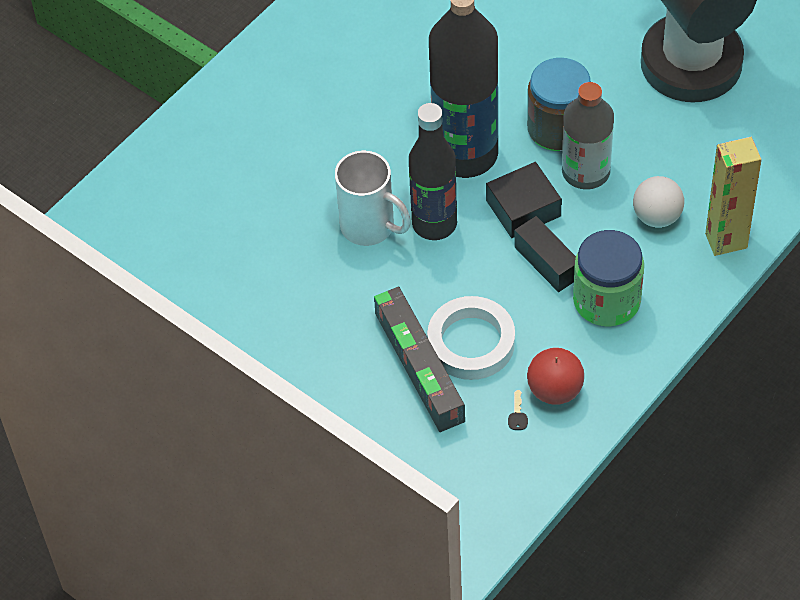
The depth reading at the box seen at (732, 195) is 2.80 m.
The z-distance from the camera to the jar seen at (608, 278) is 2.77 m.
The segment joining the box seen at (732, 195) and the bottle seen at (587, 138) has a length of 0.21 m.
